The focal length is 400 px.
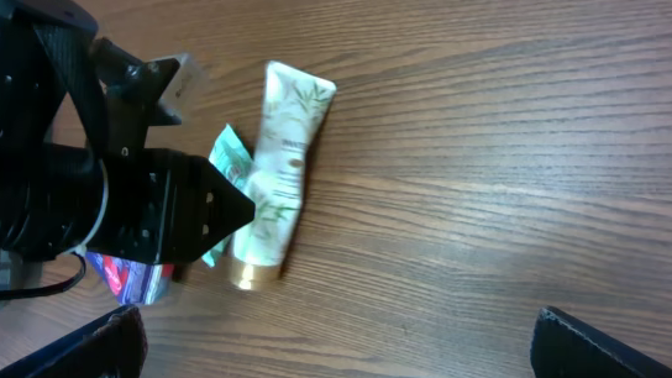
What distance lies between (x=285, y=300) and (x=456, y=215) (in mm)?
191

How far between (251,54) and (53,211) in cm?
31.0

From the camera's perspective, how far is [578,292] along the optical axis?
0.30 metres

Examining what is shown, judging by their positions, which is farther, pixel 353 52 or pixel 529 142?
pixel 353 52

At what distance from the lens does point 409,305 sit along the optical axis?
0.35 meters

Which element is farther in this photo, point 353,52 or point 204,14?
point 204,14

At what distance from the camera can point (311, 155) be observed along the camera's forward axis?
0.41 metres

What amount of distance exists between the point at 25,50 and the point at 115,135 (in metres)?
0.09

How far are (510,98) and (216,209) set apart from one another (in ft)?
0.81

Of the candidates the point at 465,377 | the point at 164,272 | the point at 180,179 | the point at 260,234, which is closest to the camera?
the point at 180,179

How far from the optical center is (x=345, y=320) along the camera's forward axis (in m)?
0.38

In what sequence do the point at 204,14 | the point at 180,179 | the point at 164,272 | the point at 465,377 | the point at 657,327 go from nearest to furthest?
the point at 180,179 < the point at 657,327 < the point at 465,377 < the point at 164,272 < the point at 204,14

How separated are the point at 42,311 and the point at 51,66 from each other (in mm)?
598

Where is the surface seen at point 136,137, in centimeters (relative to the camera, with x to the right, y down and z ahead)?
(-11.7, -3.0, 23.3)

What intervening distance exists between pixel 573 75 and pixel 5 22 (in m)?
0.34

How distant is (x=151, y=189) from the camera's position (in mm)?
229

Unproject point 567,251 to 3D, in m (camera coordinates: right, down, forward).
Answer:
(0.175, 0.047, 0.302)

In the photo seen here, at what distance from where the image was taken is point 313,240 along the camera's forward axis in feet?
1.31

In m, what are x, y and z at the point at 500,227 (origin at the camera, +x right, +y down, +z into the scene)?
(0.133, 0.031, 0.323)

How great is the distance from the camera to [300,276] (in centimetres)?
40.3

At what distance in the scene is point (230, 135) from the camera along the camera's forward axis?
0.42m

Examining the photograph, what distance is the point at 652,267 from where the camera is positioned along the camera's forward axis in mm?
278
